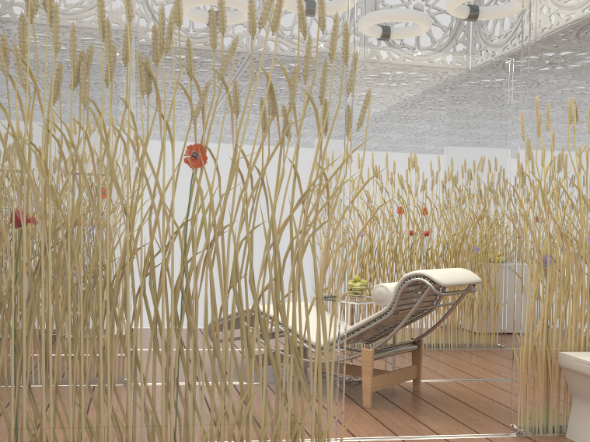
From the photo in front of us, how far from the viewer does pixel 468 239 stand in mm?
6178

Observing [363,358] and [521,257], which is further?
[363,358]

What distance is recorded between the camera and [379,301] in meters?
3.99

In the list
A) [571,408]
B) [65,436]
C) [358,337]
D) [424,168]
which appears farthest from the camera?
[424,168]

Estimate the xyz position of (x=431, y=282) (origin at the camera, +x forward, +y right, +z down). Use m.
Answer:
(4.16, 0.81, 0.37)

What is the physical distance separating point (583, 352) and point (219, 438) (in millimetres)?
2350

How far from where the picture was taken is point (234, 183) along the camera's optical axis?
6.35ft

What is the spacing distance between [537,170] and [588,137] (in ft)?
1.10

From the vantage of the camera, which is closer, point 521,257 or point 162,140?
point 162,140

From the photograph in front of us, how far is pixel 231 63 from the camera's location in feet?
6.35

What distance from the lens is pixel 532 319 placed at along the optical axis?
353 cm

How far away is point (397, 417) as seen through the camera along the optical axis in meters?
3.80

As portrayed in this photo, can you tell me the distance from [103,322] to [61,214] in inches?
12.4

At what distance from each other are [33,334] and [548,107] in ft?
9.12

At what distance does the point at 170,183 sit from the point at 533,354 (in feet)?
7.81

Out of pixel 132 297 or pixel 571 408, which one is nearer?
pixel 132 297

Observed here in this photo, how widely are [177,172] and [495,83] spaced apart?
4.95 metres

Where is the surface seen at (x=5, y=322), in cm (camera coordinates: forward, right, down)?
(179, -77, 27)

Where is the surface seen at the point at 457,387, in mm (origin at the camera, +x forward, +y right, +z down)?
(4620, 1076, 1105)

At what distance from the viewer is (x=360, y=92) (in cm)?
596

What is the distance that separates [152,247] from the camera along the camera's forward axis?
188 cm

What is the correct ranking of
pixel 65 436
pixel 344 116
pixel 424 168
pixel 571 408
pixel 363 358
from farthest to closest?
pixel 424 168 > pixel 363 358 > pixel 571 408 > pixel 344 116 > pixel 65 436

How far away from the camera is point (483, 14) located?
640cm
